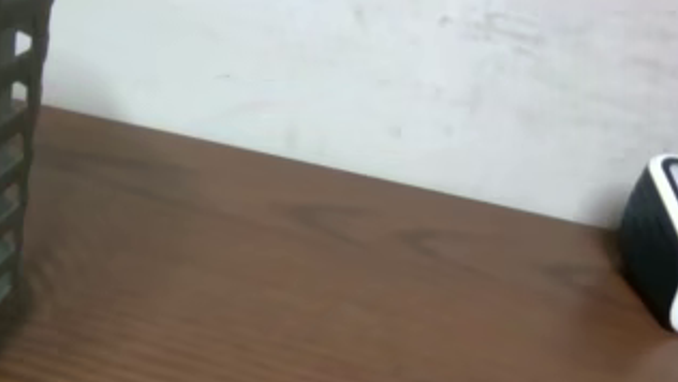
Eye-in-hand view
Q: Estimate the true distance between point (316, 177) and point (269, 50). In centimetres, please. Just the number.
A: 11.0
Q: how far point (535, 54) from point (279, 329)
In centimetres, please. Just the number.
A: 30.9
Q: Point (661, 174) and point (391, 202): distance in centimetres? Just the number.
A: 19.6
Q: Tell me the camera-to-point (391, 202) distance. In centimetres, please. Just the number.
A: 57.9
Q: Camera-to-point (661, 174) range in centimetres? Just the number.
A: 52.6
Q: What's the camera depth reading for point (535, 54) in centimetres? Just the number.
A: 56.7
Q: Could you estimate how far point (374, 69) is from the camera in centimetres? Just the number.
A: 57.6
